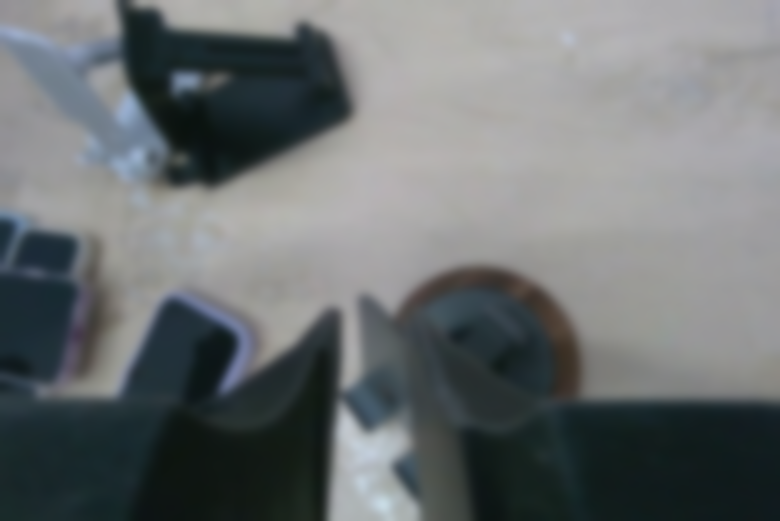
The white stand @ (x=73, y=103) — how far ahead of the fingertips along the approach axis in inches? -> 7.3 inches
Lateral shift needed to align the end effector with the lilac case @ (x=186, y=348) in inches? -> left: 4.4 inches
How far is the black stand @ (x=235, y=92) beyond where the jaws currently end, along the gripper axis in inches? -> 8.2 inches
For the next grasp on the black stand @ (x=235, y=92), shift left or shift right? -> left
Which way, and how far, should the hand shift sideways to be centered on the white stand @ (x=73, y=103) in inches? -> left: 7.6 inches
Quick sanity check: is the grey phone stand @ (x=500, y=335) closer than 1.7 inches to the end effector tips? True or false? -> false
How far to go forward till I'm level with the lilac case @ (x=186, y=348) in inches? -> 2.2 inches
